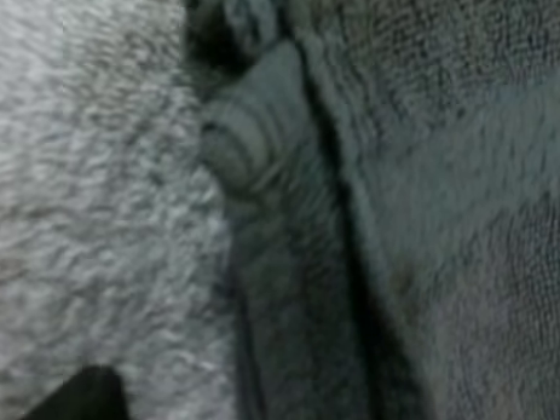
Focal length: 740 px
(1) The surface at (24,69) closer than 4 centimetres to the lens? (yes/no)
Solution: no
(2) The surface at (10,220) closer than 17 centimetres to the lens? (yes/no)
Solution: yes
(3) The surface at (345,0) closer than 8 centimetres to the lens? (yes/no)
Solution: no
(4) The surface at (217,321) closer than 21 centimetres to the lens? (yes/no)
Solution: yes
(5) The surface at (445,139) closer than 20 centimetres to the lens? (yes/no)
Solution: yes
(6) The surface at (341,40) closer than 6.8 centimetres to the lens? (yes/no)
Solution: no
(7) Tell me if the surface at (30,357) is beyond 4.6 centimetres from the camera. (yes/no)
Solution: yes
